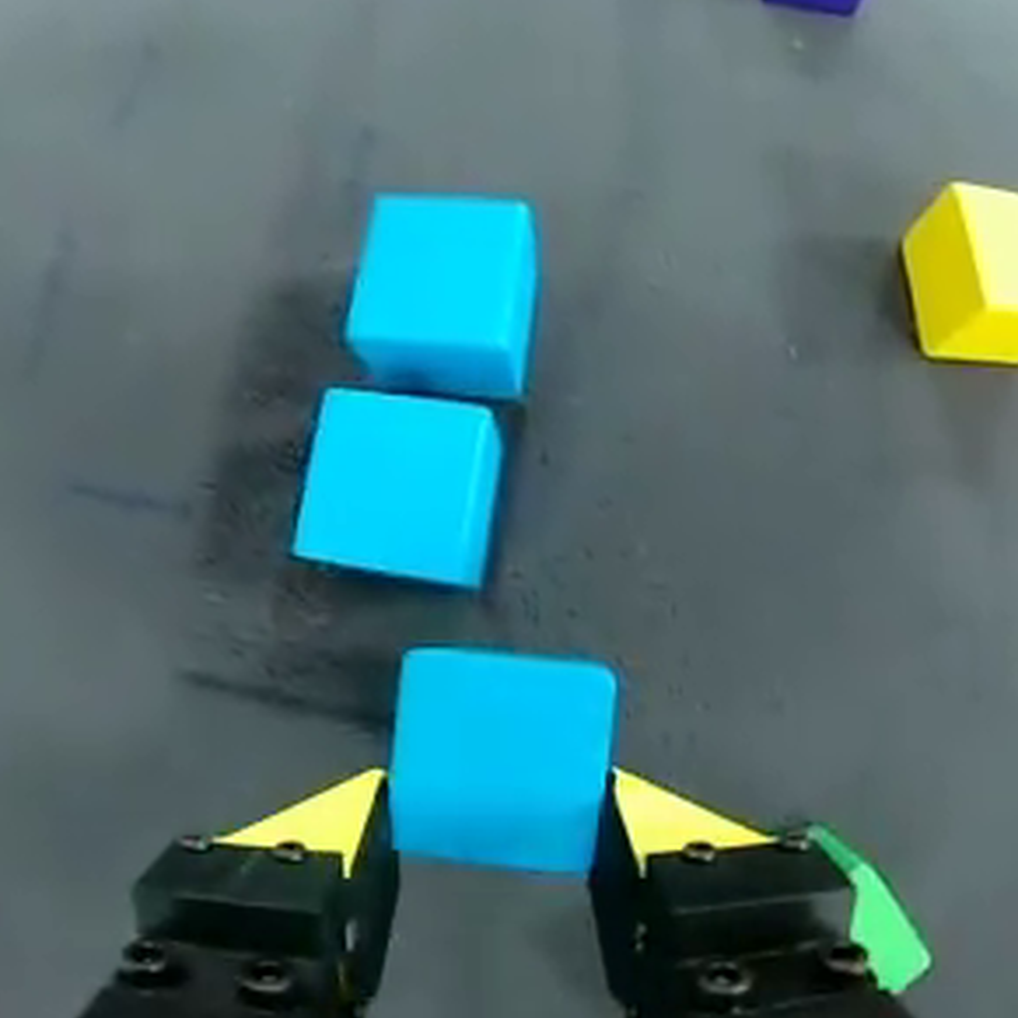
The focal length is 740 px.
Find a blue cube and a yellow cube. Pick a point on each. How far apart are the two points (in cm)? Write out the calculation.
Blue cube: at (502, 757), depth ≈ 9.9 cm
Yellow cube: at (998, 295), depth ≈ 11.7 cm
Gap in the image plane ≈ 12.6 cm
Depth gap = 11.7 - 9.9 = 1.8 cm
Distance = √(gap in the image plane² + depth gap²) = √(12.6² + 1.8²) = 12.7 cm
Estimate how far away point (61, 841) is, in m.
0.146
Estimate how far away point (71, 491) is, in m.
0.160
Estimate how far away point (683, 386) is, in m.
0.151
